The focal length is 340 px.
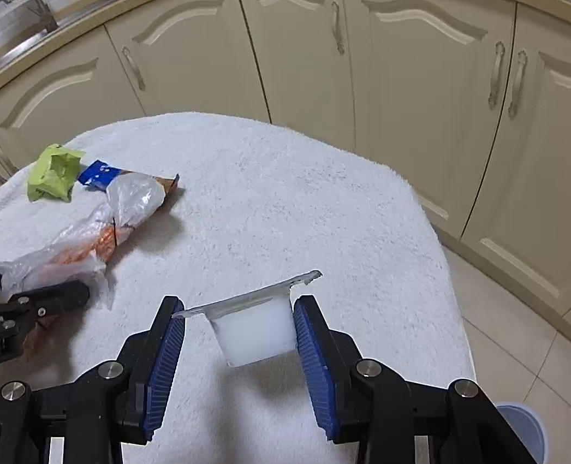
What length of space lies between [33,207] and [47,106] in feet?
1.950

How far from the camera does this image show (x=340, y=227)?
19.9 centimetres

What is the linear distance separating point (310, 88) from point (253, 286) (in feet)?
2.926

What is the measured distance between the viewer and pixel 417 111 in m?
0.722

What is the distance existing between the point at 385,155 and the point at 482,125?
0.335 metres

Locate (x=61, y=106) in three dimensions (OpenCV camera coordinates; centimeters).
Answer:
(-56.4, -32.2, 67.8)

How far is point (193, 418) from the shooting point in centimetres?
14.0

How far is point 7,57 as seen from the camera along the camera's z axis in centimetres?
63.7

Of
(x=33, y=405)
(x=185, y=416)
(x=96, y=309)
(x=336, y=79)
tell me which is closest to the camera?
(x=33, y=405)

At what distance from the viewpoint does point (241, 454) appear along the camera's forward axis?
127 mm

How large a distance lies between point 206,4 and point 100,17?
1.039 feet

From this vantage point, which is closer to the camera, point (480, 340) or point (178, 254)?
point (178, 254)

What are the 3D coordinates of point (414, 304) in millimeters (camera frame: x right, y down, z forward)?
(65, 36, 157)

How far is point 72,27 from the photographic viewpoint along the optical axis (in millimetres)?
579

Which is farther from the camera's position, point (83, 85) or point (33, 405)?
point (83, 85)

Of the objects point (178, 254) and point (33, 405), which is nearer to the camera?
point (33, 405)

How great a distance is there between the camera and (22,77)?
559 millimetres

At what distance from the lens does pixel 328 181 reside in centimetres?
22.6

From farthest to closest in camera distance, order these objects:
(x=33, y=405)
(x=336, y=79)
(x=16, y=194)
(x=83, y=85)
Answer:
(x=336, y=79), (x=83, y=85), (x=16, y=194), (x=33, y=405)

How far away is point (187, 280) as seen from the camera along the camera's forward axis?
0.636 feet

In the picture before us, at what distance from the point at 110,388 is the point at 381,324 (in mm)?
126

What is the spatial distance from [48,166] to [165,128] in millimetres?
124

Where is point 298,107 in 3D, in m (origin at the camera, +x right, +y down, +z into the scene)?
(0.052, -0.406, 1.053)
